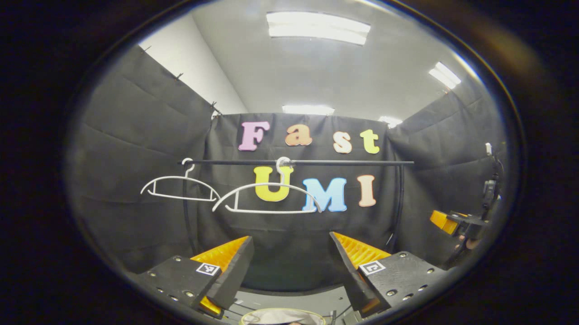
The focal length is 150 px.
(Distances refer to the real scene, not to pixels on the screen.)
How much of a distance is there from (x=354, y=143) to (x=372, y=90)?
2005 mm

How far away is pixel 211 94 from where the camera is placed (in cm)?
168.6

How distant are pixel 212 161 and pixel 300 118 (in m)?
1.039

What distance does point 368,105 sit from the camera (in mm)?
2591

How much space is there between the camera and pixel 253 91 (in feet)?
8.488

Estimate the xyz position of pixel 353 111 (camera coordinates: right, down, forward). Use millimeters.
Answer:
(1500, -1426, 2940)

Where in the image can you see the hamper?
(282, 317)

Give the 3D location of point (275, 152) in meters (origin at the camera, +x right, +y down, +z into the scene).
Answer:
(-0.119, -0.125, 1.271)

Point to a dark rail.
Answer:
[344, 162]

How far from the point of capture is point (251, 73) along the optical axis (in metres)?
2.067

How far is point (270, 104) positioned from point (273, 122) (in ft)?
6.679

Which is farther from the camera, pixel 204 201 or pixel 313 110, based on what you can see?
pixel 313 110

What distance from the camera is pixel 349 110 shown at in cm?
292.1

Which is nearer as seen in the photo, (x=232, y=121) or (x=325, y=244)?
(x=325, y=244)

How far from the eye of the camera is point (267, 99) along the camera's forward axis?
2.836 m

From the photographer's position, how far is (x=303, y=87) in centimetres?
244.7

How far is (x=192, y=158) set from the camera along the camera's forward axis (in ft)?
3.617

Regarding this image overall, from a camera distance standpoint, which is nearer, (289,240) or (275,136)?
(289,240)

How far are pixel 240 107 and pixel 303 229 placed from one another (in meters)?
2.868
